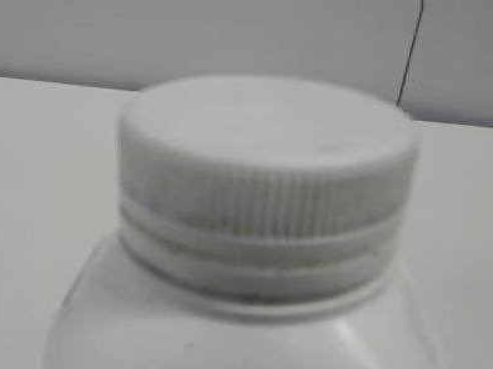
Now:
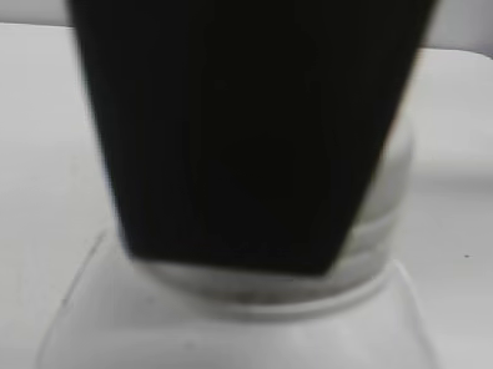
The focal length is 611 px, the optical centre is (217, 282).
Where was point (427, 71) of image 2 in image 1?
out of view
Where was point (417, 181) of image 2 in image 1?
out of view
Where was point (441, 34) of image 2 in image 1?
out of view
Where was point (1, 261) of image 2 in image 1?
out of view
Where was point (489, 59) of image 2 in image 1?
out of view
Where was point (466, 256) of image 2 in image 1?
out of view
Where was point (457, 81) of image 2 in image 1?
out of view
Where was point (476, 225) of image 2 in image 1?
out of view
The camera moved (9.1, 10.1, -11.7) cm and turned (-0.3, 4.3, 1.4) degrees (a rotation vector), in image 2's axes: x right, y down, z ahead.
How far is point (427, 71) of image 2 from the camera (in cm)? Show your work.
Match in image 1: out of view, so can't triangulate
Depth by eye ≈ 46.1 cm
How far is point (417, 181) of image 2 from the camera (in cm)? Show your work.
Match in image 1: out of view, so can't triangulate
Depth by eye ≈ 31.6 cm
